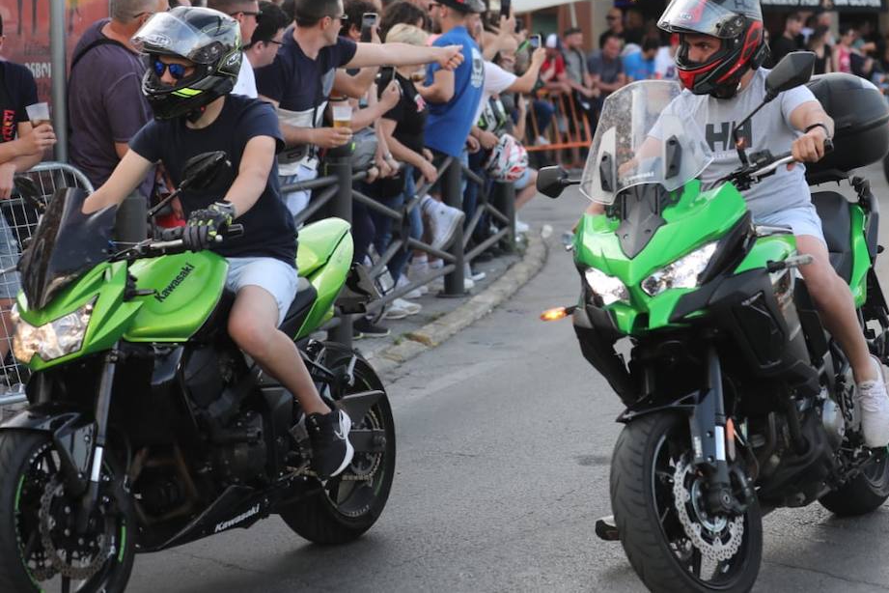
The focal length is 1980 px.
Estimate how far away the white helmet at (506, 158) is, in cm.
1227.3
